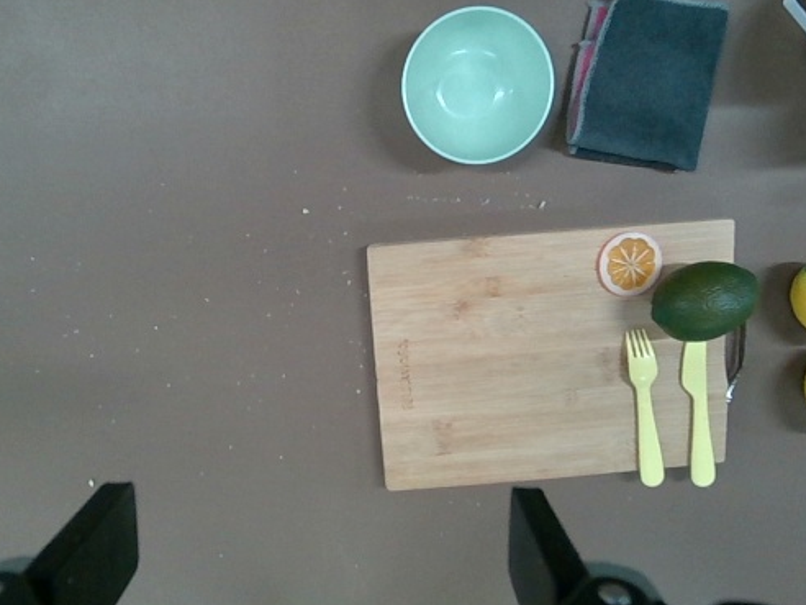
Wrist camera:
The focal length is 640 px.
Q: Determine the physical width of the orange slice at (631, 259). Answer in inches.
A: Approximately 2.2in.
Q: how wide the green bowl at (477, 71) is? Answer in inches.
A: Approximately 4.7in.
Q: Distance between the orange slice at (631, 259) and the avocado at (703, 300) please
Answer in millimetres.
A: Approximately 70mm.
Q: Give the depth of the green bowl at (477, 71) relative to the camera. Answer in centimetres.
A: Approximately 53.3cm.
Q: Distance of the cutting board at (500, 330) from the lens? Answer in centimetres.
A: Approximately 57.4cm.
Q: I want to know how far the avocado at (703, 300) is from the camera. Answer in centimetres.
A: Approximately 51.2cm.
